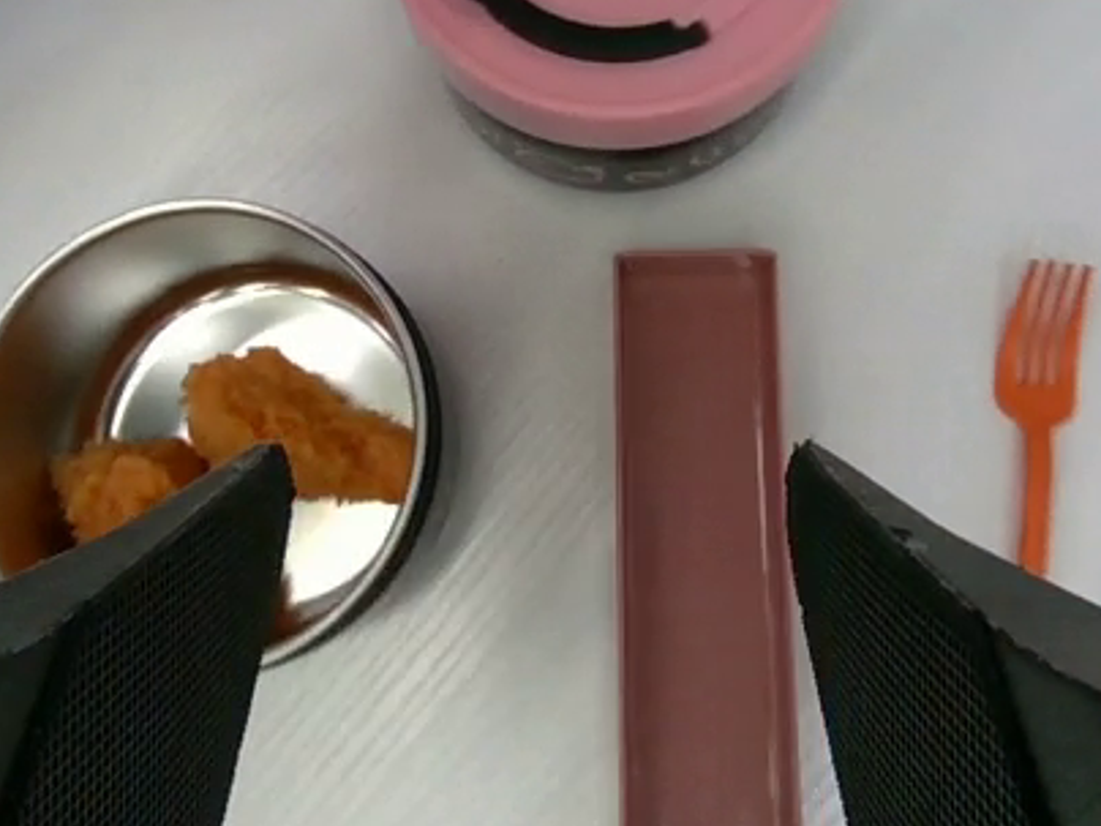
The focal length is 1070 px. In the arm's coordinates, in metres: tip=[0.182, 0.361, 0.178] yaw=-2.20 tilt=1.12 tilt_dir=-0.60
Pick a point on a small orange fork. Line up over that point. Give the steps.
Small orange fork: pixel (1036, 393)
Going straight down, the gripper lands at: (572, 525)
Error right in the picture: about 0.135 m
Error up in the picture: about 0.037 m
Picture right, in the arm's axes = (cos(yaw), sin(yaw)) = (cos(-2.20), sin(-2.20)) = (-0.589, -0.808)
Picture up, in the arm's axes = (-sin(yaw), cos(yaw)) = (0.808, -0.589)
Move = error right * picture right + error up * picture up = 0.135 * (-0.589, -0.808) + 0.037 * (0.808, -0.589) = (-0.050, -0.131) m
New position = tip + move = (0.182, 0.361) + (-0.050, -0.131) = (0.132, 0.230) m
Length of the move = sqrt((-0.050)^2 + (-0.131)^2) = 0.140 m
Lined up before moving (within 0.02 m)? 0.140 >= 0.02, so no
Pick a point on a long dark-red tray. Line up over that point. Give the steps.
Long dark-red tray: pixel (701, 584)
Going straight down, the gripper lands at: (572, 525)
Error right in the picture: about 0.037 m
Error up in the picture: about -0.017 m
Picture right, in the arm's axes = (cos(yaw), sin(yaw)) = (cos(-2.20), sin(-2.20)) = (-0.589, -0.808)
Picture up, in the arm's axes = (-sin(yaw), cos(yaw)) = (0.808, -0.589)
Move = error right * picture right + error up * picture up = 0.037 * (-0.589, -0.808) + (-0.017) * (0.808, -0.589) = (-0.036, -0.020) m
New position = tip + move = (0.182, 0.361) + (-0.036, -0.020) = (0.146, 0.341) m
Length of the move = sqrt((-0.036)^2 + (-0.020)^2) = 0.041 m
Lined up before moving (within 0.02 m)? 0.041 >= 0.02, so no
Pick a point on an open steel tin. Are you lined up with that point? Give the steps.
Open steel tin: pixel (14, 393)
Going straight down, the gripper lands at: (572, 525)
Error right in the picture: about -0.148 m
Error up in the picture: about 0.031 m
Picture right, in the arm's axes = (cos(yaw), sin(yaw)) = (cos(-2.20), sin(-2.20)) = (-0.589, -0.808)
Picture up, in the arm's axes = (-sin(yaw), cos(yaw)) = (0.808, -0.589)
Move = error right * picture right + error up * picture up = -0.148 * (-0.589, -0.808) + 0.031 * (0.808, -0.589) = (0.112, 0.101) m
New position = tip + move = (0.182, 0.361) + (0.112, 0.101) = (0.294, 0.462) m
Length of the move = sqrt(0.112^2 + 0.101^2) = 0.151 m
Lined up (within 0.02 m)? 0.151 >= 0.02, so no
